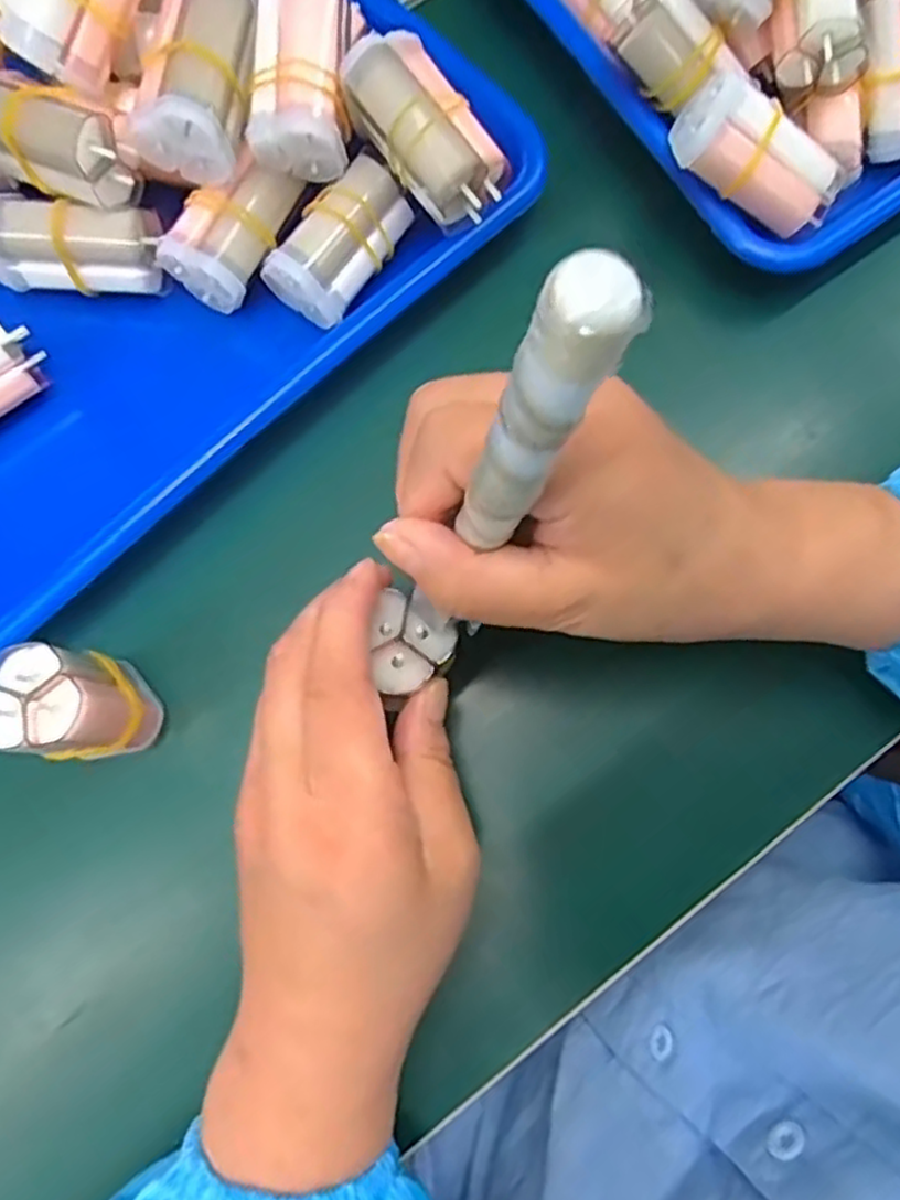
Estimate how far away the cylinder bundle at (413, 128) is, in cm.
30.1
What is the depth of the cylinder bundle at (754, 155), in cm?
31.8
